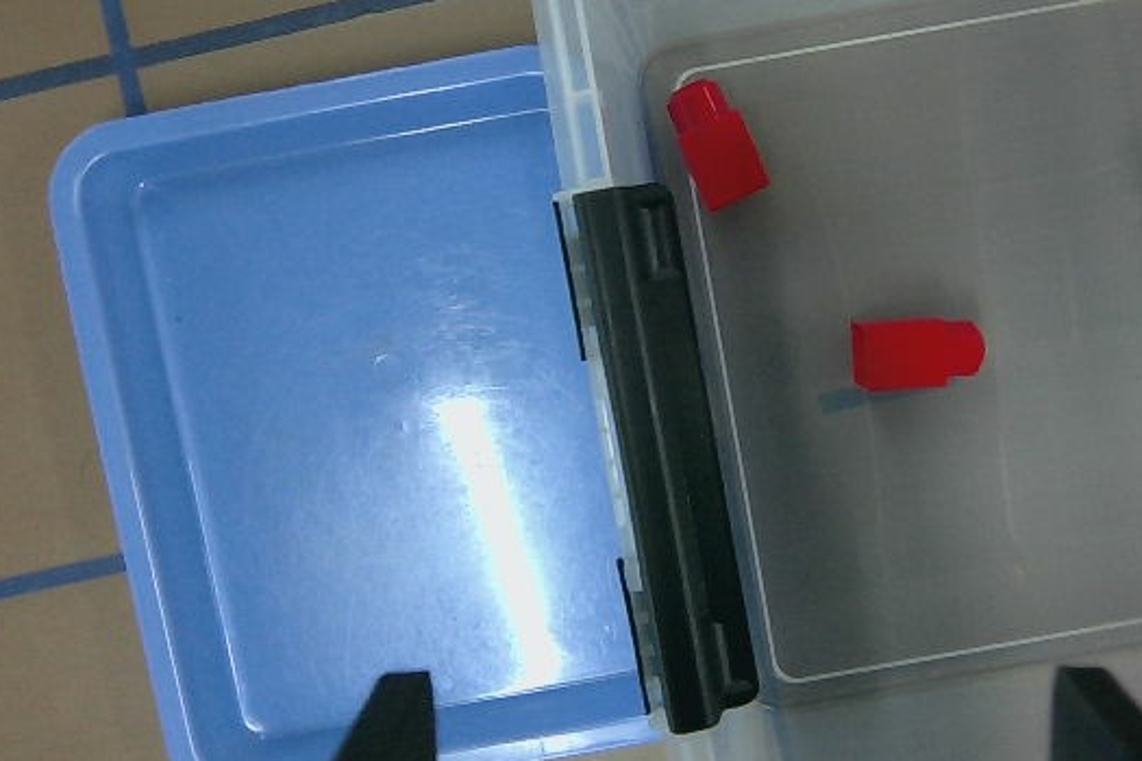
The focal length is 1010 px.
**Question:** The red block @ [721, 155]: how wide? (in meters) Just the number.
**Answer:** 0.031

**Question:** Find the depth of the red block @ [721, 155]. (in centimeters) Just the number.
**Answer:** 45.6

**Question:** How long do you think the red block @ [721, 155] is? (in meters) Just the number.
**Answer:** 0.058

